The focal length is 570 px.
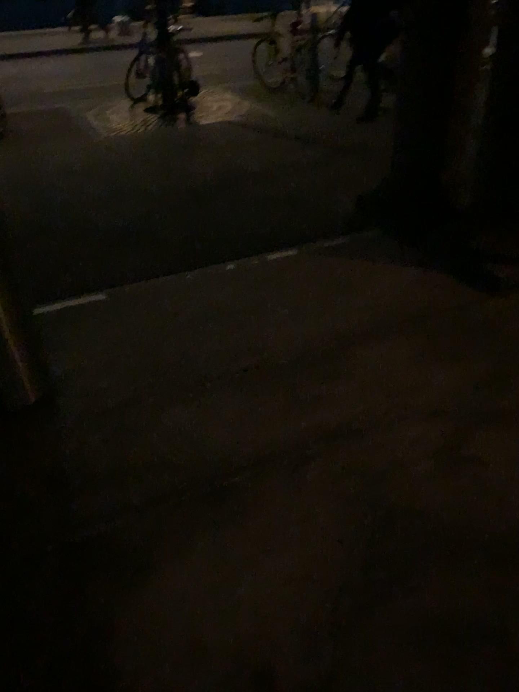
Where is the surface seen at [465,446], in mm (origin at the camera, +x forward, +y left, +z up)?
(1904, -688, -358)

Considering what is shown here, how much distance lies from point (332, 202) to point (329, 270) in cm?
155

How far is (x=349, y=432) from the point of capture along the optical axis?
198cm

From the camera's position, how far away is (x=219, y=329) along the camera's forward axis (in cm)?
255

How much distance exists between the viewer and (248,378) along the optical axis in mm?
2244

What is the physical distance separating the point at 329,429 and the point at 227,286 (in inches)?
45.2

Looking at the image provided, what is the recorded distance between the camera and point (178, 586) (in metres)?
1.52

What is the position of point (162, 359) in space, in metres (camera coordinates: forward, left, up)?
(2.38, 0.40, -0.09)

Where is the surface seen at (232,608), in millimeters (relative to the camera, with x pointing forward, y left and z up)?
(1460, 66, -689)

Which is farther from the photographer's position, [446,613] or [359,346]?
[359,346]

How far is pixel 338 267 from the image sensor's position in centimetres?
302

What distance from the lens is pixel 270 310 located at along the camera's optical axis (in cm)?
267

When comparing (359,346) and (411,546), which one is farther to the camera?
(359,346)

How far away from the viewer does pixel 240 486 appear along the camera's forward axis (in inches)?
70.6

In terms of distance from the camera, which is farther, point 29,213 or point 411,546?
point 29,213

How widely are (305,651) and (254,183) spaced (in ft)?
13.3

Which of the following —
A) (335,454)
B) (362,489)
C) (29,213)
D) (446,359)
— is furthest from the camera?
(29,213)

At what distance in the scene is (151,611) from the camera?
146 centimetres

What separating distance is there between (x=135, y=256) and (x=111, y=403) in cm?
166

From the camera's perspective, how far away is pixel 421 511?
1692 mm

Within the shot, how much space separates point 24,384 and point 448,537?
4.89 feet

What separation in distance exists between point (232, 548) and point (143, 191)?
3.72 meters

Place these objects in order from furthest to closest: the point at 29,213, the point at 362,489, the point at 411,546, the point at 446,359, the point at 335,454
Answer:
the point at 29,213, the point at 446,359, the point at 335,454, the point at 362,489, the point at 411,546
